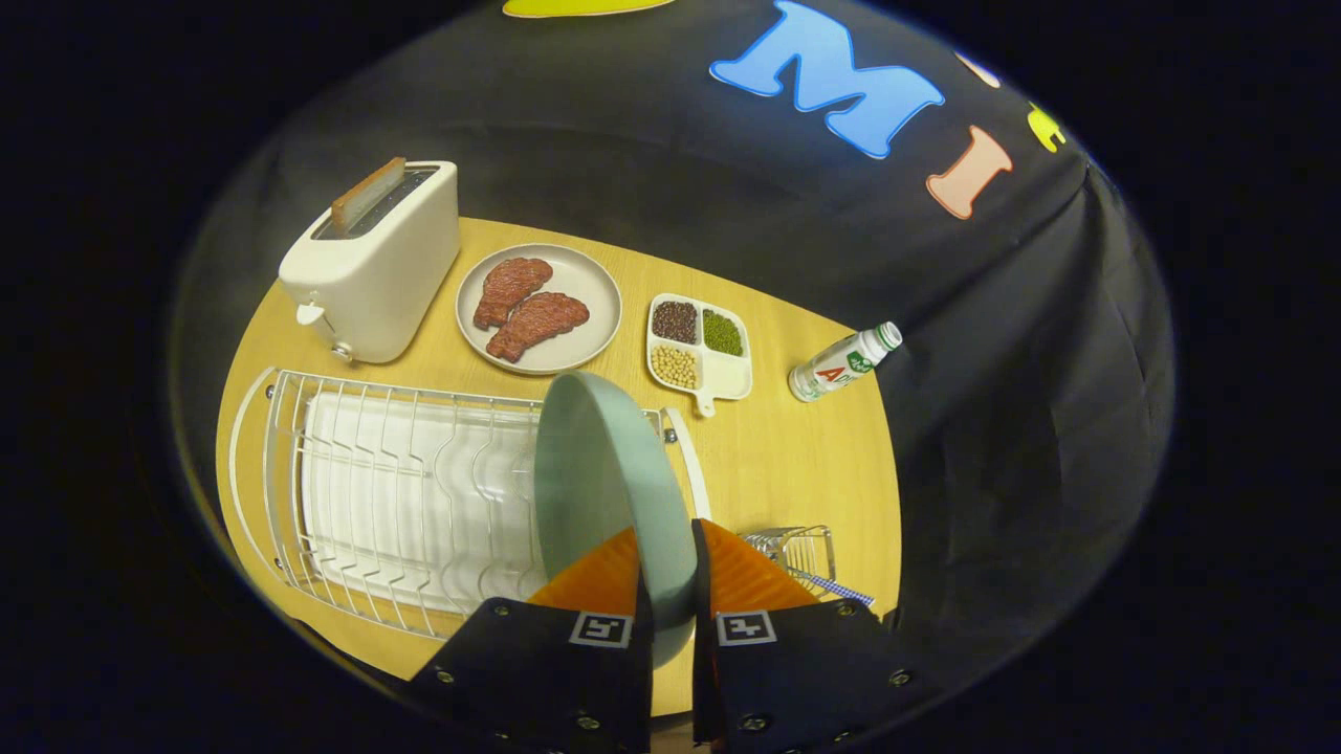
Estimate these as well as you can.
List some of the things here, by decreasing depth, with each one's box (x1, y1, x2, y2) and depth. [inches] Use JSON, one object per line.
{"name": "white divided dish", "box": [645, 293, 752, 417], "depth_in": 17.7}
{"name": "round white plate", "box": [456, 243, 622, 375], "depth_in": 16.5}
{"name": "white bottle", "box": [789, 321, 902, 402], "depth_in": 16.2}
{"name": "steak", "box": [474, 258, 553, 330], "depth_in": 14.3}
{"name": "steak", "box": [486, 292, 590, 363], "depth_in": 14.2}

